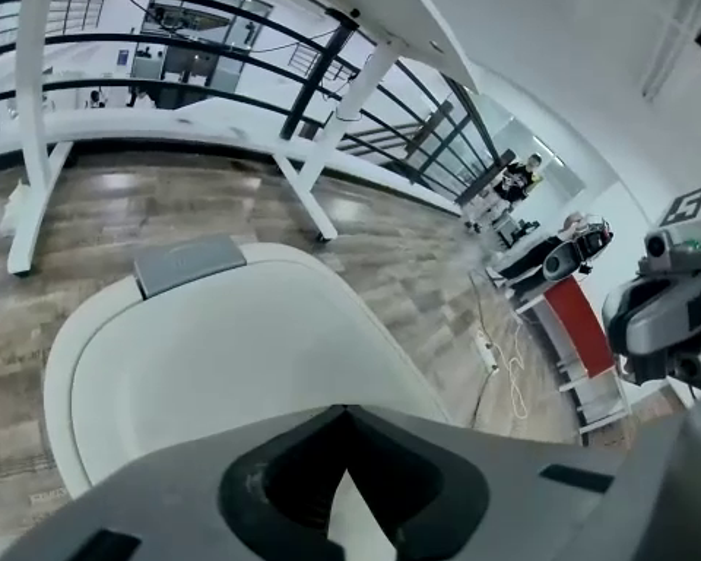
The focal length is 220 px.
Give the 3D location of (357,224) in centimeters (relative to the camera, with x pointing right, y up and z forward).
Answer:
(3.6, 30.3, 117.5)

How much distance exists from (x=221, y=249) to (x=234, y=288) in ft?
0.094

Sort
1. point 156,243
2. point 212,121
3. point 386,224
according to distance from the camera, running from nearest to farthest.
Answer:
point 156,243 < point 212,121 < point 386,224

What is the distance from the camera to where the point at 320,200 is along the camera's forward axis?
111.6 centimetres

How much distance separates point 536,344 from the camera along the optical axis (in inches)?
82.93

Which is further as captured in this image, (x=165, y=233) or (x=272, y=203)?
(x=272, y=203)

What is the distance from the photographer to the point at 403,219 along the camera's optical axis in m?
1.641

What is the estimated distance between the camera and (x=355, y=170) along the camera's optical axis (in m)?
1.514

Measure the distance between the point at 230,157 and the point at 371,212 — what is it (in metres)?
0.862

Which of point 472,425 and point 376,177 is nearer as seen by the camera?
point 472,425

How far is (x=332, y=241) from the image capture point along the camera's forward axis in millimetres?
952

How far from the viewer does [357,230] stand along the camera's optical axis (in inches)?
44.88

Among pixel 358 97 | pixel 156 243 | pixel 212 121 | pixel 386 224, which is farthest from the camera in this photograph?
pixel 386 224

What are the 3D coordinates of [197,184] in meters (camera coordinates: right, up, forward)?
(-0.568, 0.372, 0.700)

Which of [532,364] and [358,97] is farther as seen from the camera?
[532,364]

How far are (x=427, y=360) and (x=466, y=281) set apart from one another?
109.4cm

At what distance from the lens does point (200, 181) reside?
71.3cm

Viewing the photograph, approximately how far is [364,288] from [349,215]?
1.644 ft

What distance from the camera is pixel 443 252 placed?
1.746 m

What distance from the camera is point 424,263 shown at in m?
1.370

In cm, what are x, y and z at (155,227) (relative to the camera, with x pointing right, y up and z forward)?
(-57.0, 16.9, 51.3)

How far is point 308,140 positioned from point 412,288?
111.0 cm

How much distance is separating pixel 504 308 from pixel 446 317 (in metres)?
1.302
